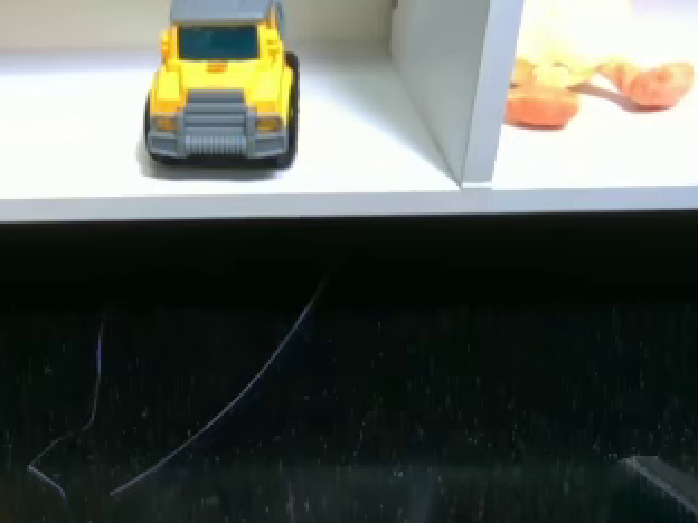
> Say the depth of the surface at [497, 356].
14.6 inches
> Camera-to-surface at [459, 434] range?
12.7 inches
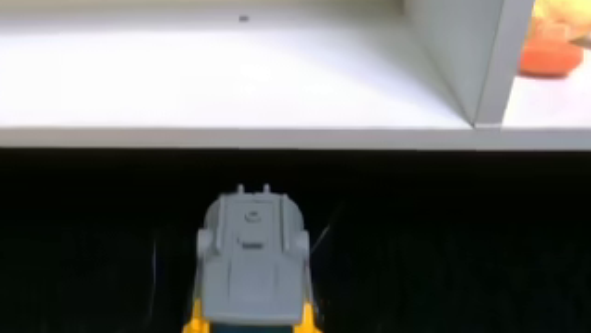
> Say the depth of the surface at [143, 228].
14.9 inches
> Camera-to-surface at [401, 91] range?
13.3 inches
